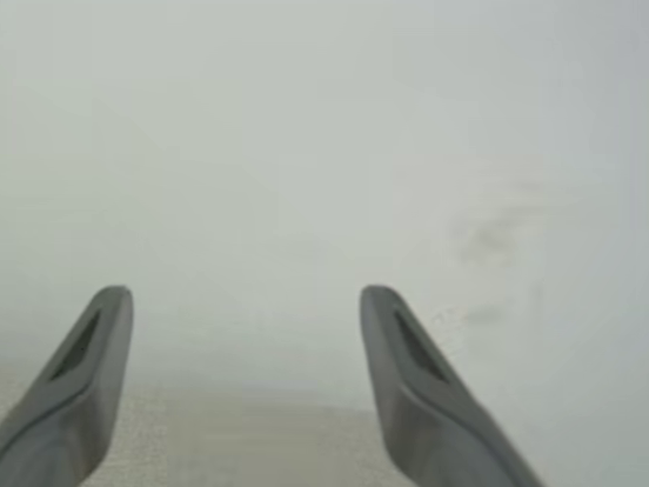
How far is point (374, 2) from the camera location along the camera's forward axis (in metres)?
0.516

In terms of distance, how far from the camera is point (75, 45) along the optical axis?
1.607 ft

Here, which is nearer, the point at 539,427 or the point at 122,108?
the point at 122,108

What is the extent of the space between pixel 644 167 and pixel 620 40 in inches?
5.00

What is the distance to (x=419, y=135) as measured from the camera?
56.5 centimetres

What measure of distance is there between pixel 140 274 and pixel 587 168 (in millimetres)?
451

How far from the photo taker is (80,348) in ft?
0.290

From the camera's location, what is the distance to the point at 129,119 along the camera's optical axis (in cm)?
51.9

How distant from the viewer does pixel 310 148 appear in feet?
1.818

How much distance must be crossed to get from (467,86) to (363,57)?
0.099 metres

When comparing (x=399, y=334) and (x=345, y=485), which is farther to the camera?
(x=345, y=485)

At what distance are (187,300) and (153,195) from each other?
4.63 inches

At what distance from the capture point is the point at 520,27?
1.778 feet

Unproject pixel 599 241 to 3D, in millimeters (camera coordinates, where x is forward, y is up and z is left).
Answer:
(631, 1, -276)

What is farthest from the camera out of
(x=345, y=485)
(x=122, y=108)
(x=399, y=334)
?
(x=122, y=108)

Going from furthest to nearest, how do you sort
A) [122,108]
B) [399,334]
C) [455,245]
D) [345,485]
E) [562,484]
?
[562,484] > [455,245] > [122,108] > [345,485] > [399,334]

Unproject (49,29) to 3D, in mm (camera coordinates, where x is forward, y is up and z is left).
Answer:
(481, 187, 238)

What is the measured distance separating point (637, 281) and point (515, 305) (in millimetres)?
129

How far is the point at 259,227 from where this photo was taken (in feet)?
1.885

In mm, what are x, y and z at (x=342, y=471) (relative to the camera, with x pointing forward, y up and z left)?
(396, -157, -12)

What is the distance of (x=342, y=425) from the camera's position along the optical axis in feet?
1.482

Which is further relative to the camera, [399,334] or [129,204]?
[129,204]

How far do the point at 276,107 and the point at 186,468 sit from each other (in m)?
0.326
